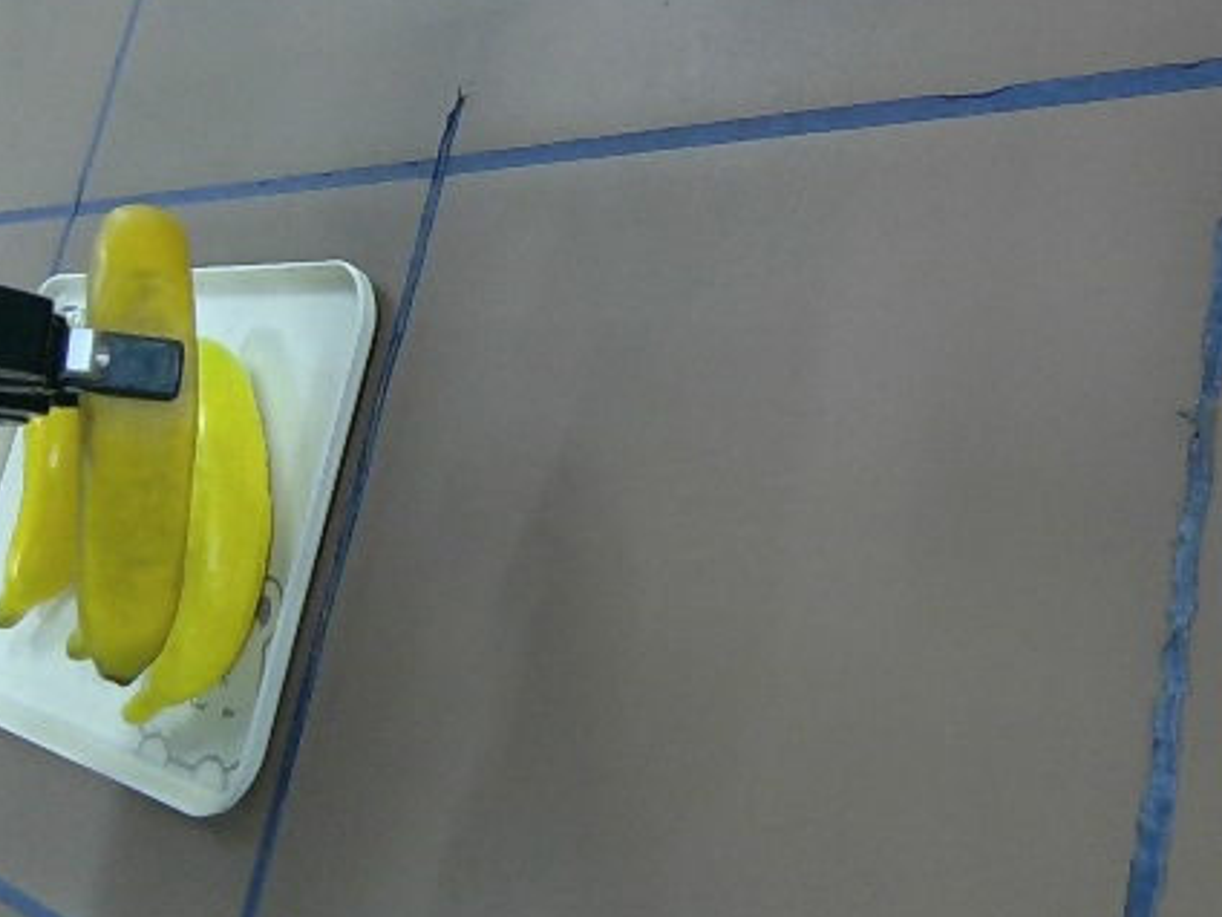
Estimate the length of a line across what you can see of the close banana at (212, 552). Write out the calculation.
Actual size ≈ 16.3 cm
Opposite edges: (182, 700), (249, 375)
Apparent size = sqrt((249 - 182)^2 + (700 - 375)^2) = 332 px
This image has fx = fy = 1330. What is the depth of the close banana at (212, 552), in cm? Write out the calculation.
Depth = focal length * actual size / apparent size = 1330 * 16.3 / 332 = 65.3 cm
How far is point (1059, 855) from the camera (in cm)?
37.5
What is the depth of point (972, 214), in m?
0.454
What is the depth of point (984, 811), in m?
0.392
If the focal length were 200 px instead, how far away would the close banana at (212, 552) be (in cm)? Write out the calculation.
Depth = focal length * actual size / apparent size = 200 * 16.3 / 332 = 9.8 cm
